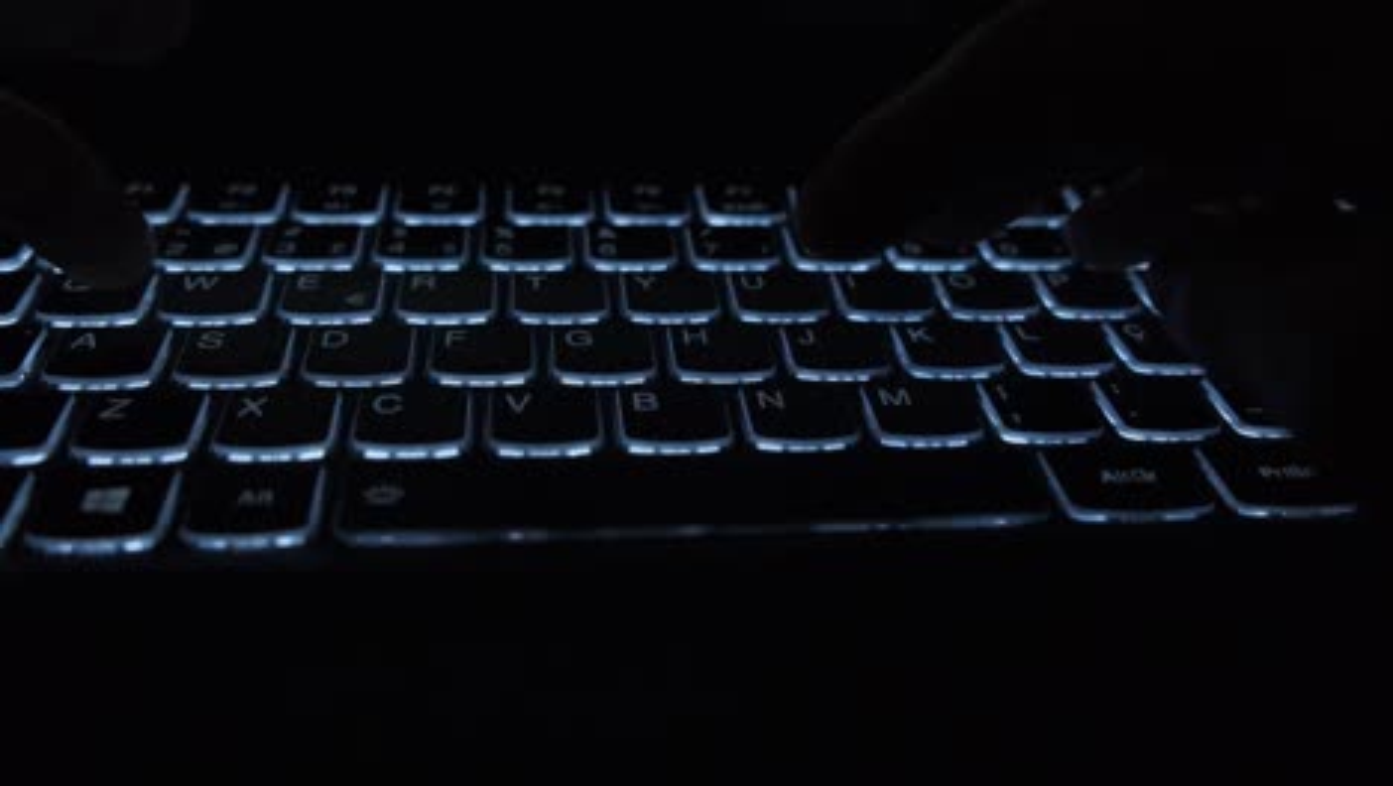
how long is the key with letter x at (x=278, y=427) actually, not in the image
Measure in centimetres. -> I make the key with letter x at (x=278, y=427) about 1.7 centimetres.
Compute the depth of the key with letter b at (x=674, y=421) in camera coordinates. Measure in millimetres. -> About 220 millimetres from the camera.
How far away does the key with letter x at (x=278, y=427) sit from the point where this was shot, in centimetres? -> Roughly 21.3 centimetres from the viewpoint.
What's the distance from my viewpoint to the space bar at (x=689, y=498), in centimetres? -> The camera is 21.0 centimetres from the space bar at (x=689, y=498).
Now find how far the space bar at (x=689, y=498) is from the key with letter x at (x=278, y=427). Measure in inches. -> Roughly 2.2 inches in a straight line.
